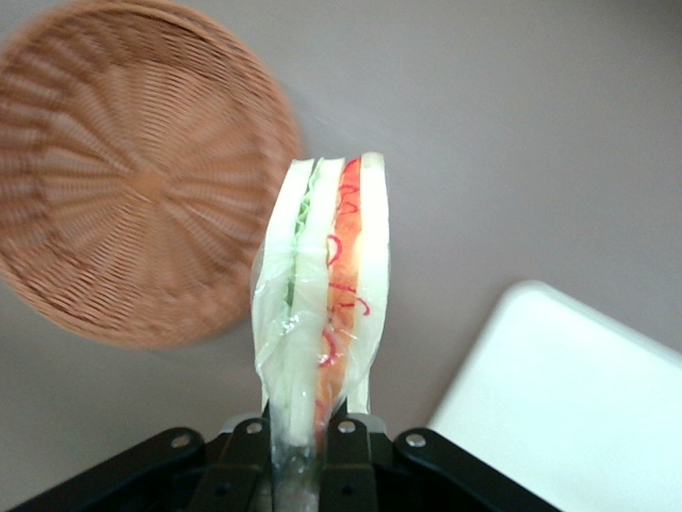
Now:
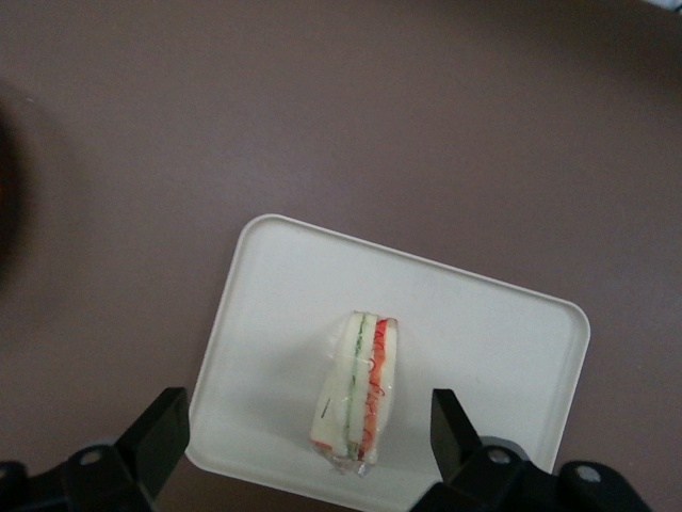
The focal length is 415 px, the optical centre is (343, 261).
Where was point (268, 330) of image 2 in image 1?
[504, 391]
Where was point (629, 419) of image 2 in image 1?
out of view
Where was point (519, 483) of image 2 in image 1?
on the gripper
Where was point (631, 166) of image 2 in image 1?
out of view
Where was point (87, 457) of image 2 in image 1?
on the gripper
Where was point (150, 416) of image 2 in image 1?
on the gripper
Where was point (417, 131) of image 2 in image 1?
out of view
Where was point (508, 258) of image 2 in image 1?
out of view
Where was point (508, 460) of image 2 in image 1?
on the gripper
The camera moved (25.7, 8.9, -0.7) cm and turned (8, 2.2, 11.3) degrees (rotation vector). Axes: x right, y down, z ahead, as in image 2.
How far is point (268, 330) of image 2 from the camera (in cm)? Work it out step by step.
Same point in image 1: (504, 391)
Lens distortion: small
Corrected for the turn = (504, 391) rotated by (-8, -2.2, -11.3) degrees = (522, 420)
Shift in x = 522 - 268 = 254 px
Pixels from centre = 522 - 343 = 179 px
Depth = (focal length × move right - pixels from centre × move ahead) / shift = (415 × 25.7 - 179 × (-0.7)) / 254 = (10665.5 - (-125.3)) / 254 = 10790.8 / 254 = 42.5 cm
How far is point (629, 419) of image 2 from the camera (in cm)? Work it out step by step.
Same point in image 1: out of view, so can't triangulate
Depth by eye ≈ 44.4 cm
